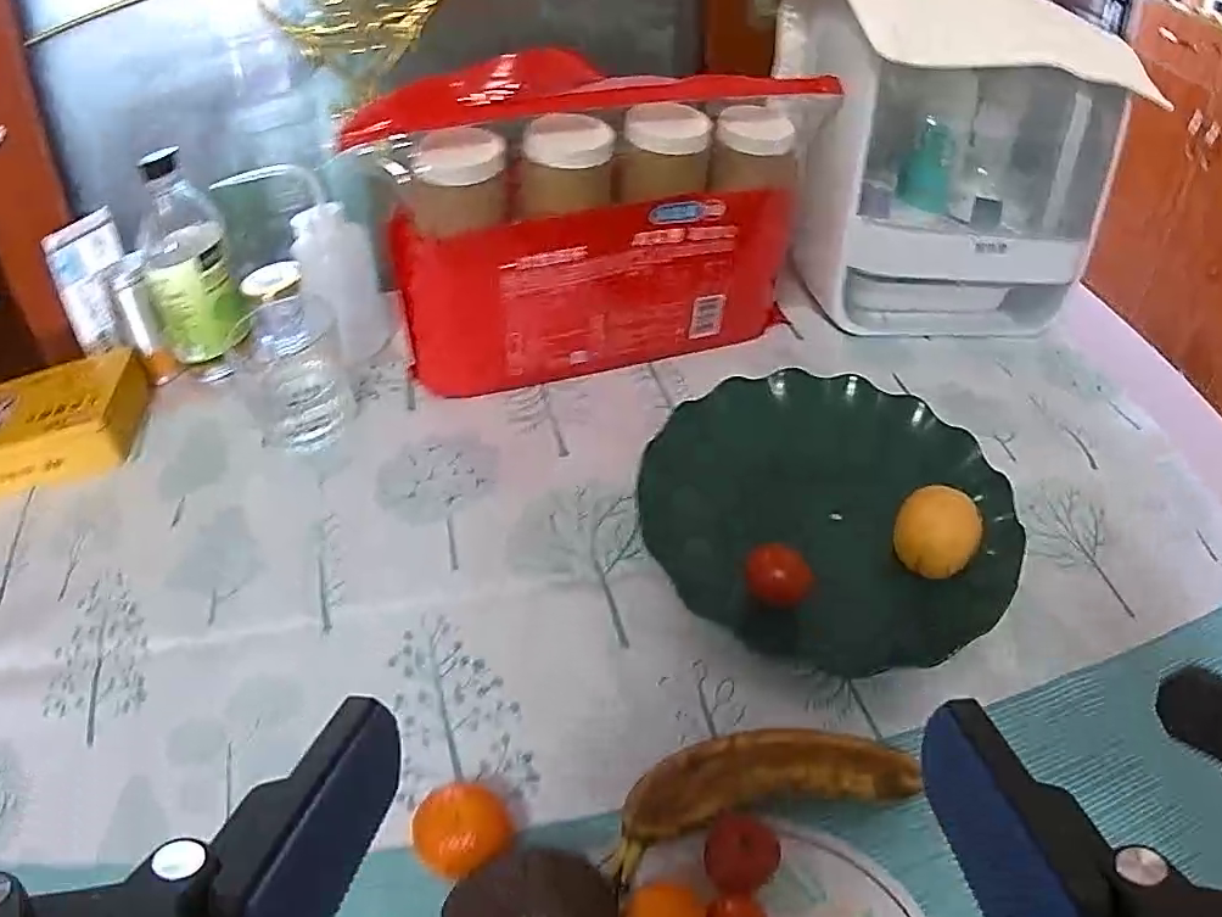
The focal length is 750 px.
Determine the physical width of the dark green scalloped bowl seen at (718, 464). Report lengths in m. 0.242 m
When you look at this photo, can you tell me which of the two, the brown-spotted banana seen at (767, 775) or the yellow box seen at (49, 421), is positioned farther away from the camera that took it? The yellow box
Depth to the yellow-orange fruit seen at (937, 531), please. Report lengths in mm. 404 mm
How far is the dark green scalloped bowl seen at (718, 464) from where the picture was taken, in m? 0.480 m
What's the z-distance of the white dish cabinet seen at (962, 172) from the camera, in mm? 513 mm
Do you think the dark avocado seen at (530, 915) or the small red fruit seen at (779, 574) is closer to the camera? The dark avocado
